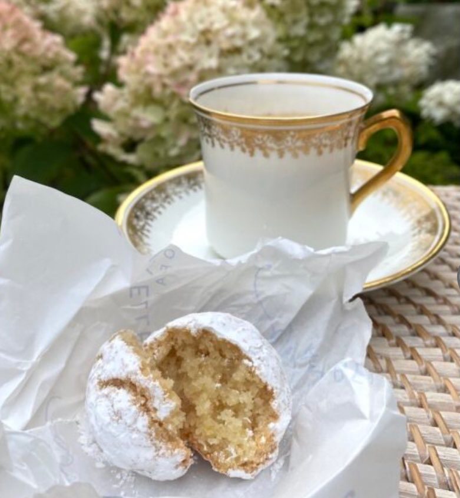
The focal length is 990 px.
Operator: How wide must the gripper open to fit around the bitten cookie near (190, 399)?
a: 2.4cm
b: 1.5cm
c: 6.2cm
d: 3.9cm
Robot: c: 6.2cm
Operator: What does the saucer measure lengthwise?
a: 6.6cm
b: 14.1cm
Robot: b: 14.1cm
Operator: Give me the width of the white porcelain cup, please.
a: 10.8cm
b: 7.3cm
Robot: b: 7.3cm
